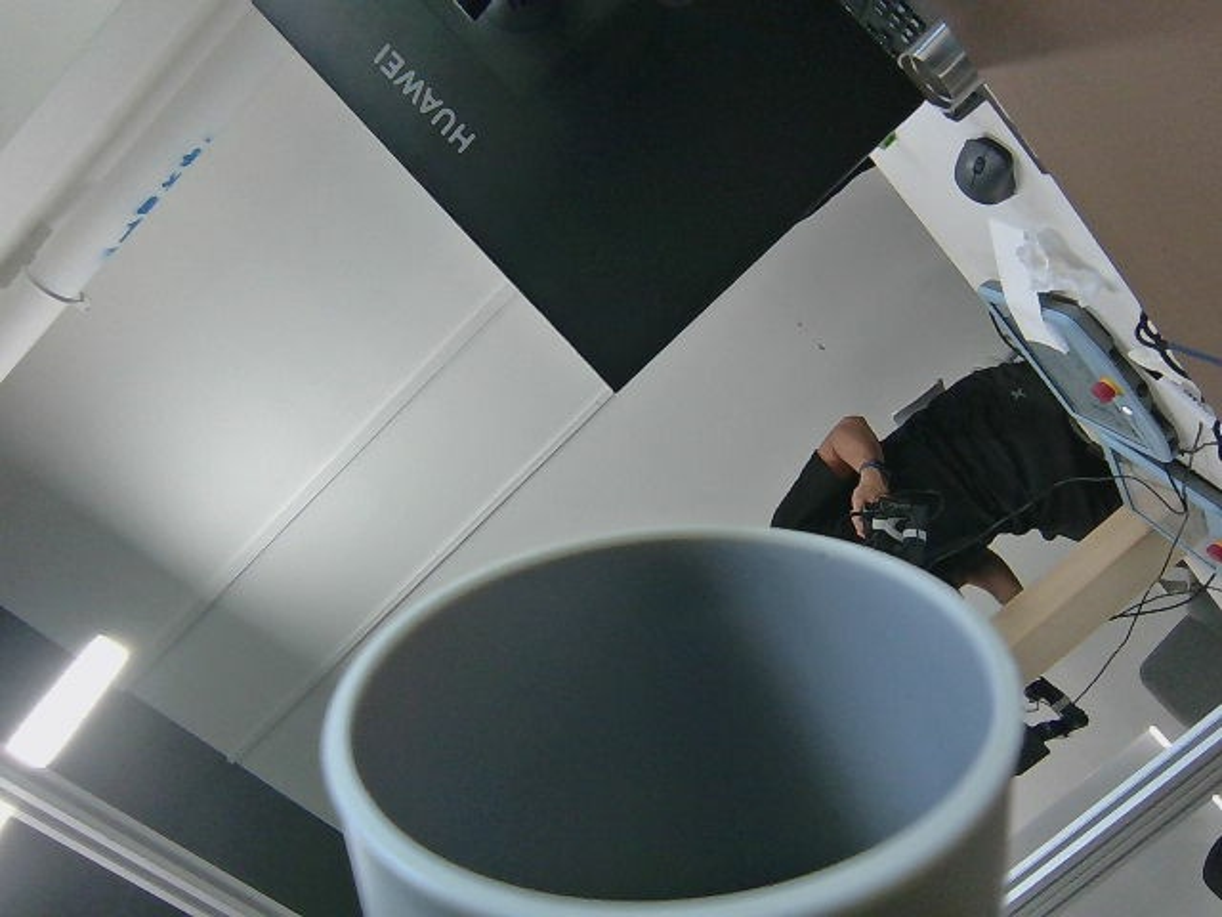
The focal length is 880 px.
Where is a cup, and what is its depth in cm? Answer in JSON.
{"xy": [694, 721], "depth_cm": 14.2}
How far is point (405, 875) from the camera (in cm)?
8.5
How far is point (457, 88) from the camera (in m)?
0.69
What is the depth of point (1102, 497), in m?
1.74
